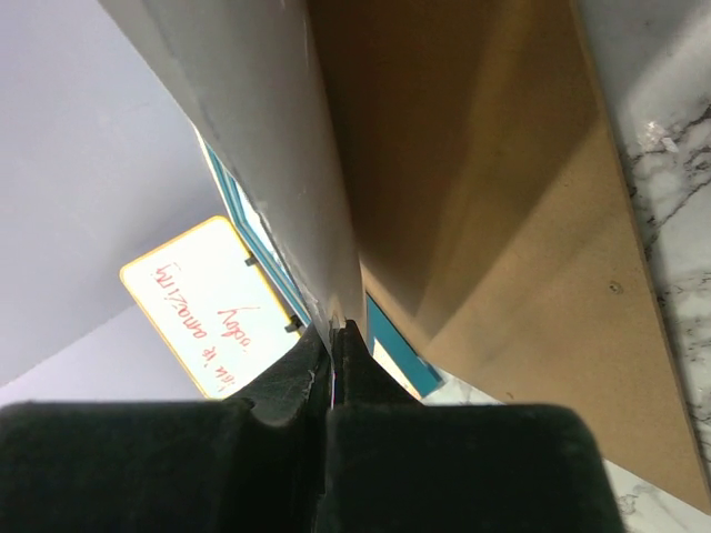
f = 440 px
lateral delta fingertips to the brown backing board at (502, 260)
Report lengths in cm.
right: 7.5 cm
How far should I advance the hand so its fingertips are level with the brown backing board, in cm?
5.6 cm
